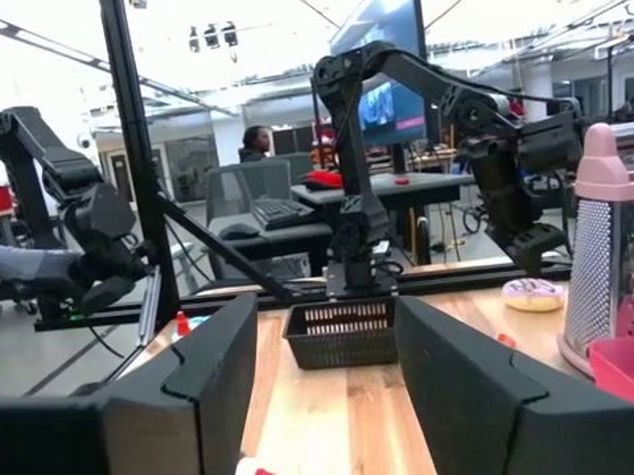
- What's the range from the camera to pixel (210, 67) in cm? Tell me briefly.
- I'd estimate 472 centimetres.
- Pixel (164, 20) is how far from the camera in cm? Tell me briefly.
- Maybe 451 centimetres.
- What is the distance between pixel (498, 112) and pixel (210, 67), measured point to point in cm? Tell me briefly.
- About 472 centimetres, straight-line.
